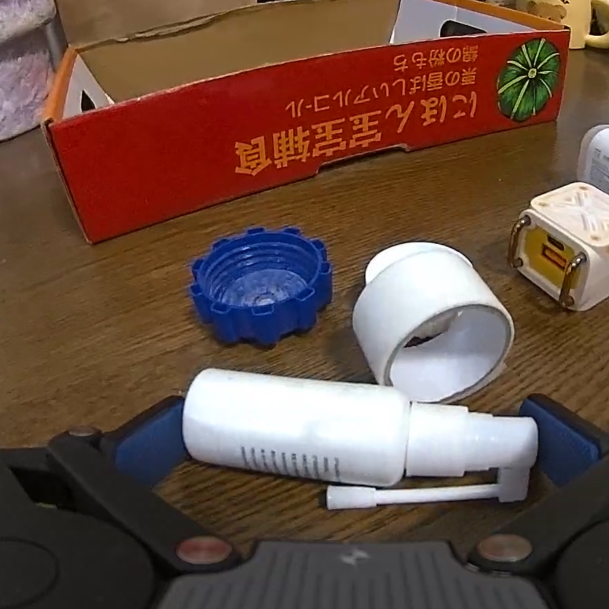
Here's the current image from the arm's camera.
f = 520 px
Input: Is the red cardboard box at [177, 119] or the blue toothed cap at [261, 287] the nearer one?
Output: The blue toothed cap is the nearer one.
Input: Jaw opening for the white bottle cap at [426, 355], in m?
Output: It measures about 0.041m.
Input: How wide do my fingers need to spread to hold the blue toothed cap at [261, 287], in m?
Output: Close to 0.052m.
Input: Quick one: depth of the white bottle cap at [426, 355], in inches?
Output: It's about 6.7in away.
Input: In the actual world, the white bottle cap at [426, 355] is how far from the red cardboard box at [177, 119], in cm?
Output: About 15.9cm.
